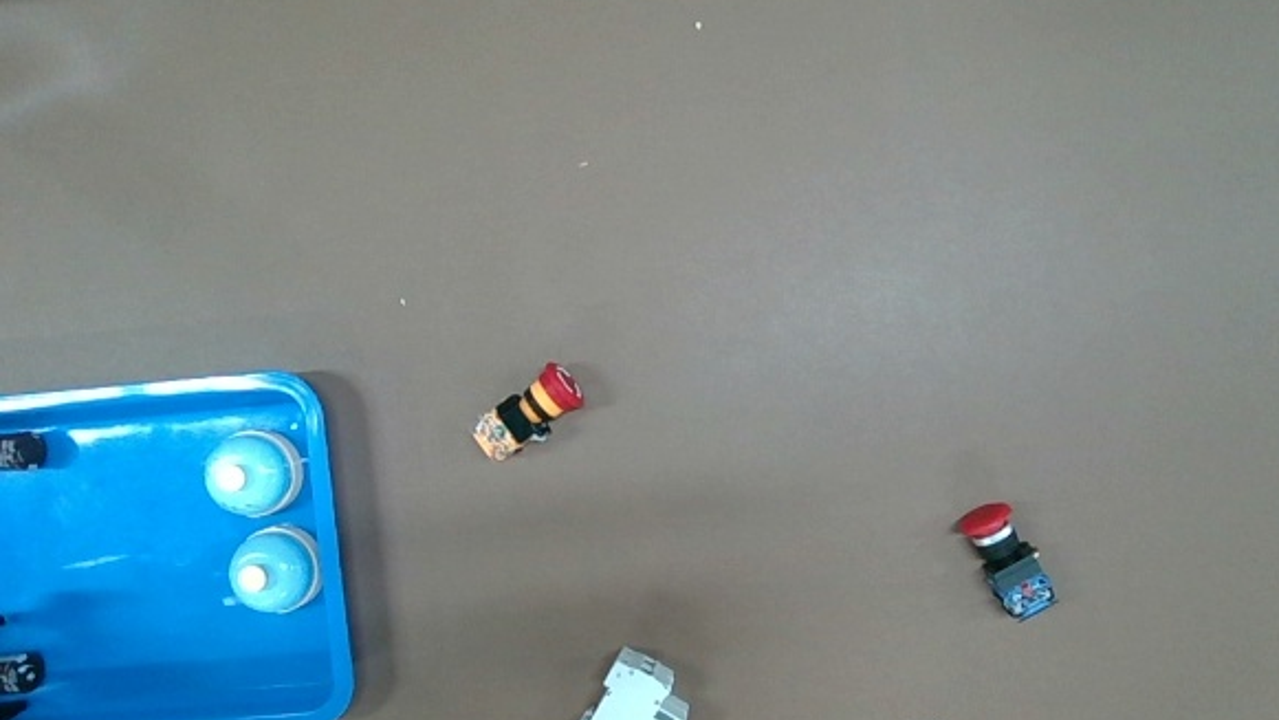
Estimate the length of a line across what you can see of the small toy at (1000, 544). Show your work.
Actual size ≈ 8.4 cm
Opposite edges: (979, 506), (1037, 612)
Size in pixels = √((1037 - 979)² + (612 - 506)²) = 121 px
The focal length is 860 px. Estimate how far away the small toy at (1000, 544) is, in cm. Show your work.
Distance = focal length · actual size / size in pixels = 860 · 8.4 / 121 = 59.7 cm
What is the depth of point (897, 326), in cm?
61.2
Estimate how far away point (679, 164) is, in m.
0.612
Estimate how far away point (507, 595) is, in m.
0.638
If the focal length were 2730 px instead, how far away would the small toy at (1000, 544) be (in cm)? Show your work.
Distance = focal length · actual size / size in pixels = 2730 · 8.4 / 121 = 189.5 cm
